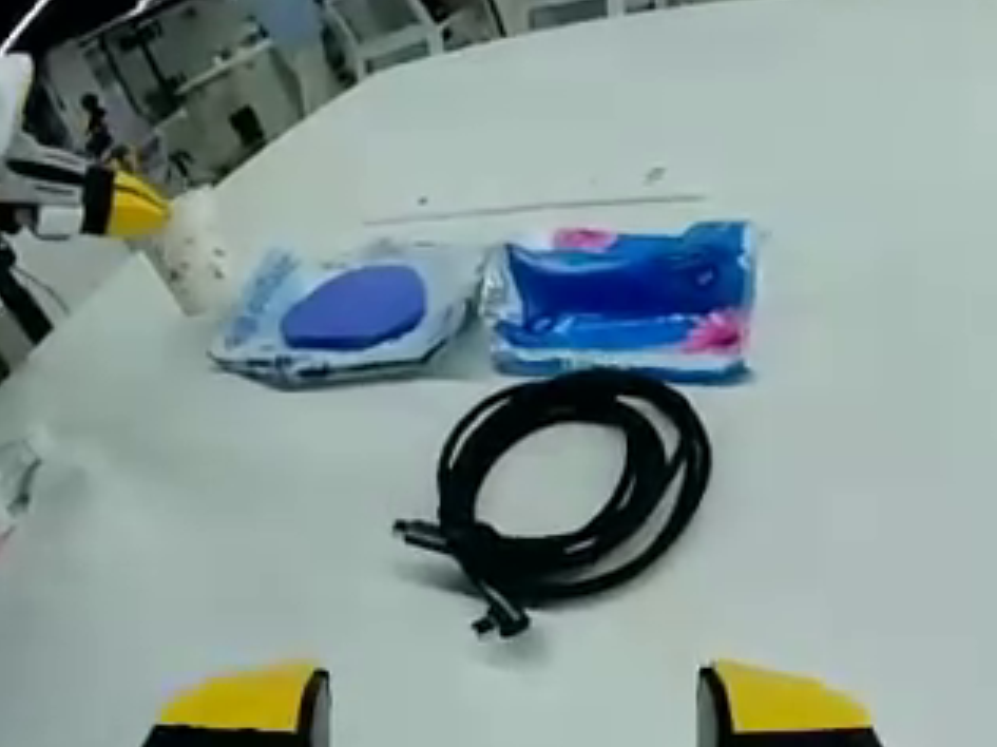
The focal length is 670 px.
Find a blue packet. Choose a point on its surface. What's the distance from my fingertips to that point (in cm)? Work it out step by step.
Where the fingertips would meet: at (554, 646), depth ≈ 12.8 cm
Blue packet: at (659, 305), depth ≈ 31.1 cm
Forward = object depth − fingertip depth = 31.1 − 12.8 = 18.3 cm
Right of the fingertips ≈ 6.5 cm
Down from the fingertips ≈ -8.8 cm
Total distance = √(forward² + right² + down²) = √(18.3² + 6.5² + (-8.8)²) = 21.3 cm
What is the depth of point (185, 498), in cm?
34.2
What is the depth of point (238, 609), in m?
0.27
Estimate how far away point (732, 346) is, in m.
0.28
